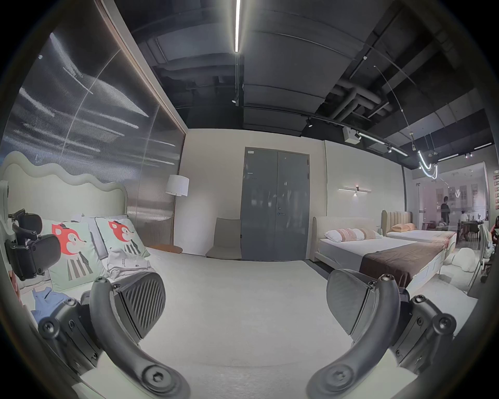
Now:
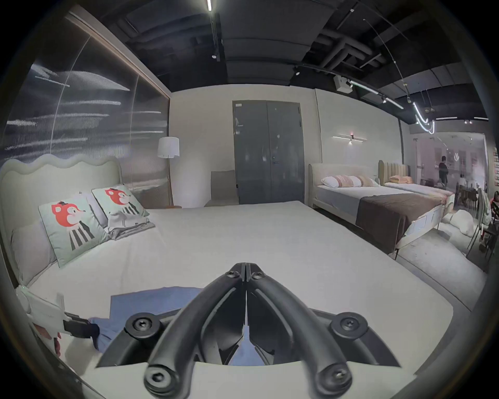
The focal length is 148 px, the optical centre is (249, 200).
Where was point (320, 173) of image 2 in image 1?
[324, 226]
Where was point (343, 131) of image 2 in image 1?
[348, 183]
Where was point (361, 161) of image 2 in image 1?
[365, 213]
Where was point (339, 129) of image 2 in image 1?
[345, 181]
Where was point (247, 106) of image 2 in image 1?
[259, 153]
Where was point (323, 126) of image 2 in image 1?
[330, 179]
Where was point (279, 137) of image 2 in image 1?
[286, 188]
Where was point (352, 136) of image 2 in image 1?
[357, 188]
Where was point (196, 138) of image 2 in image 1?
[205, 179]
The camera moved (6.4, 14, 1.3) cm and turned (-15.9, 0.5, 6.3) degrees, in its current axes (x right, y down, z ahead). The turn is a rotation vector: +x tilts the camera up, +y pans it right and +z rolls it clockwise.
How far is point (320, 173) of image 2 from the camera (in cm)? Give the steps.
Same point in image 1: (324, 226)
Lens distortion: too large to triangulate
Estimated depth ≈ 276.2 cm
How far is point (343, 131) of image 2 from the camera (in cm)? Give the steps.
Same point in image 1: (348, 183)
Lens distortion: too large to triangulate
Estimated depth ≈ 280.3 cm
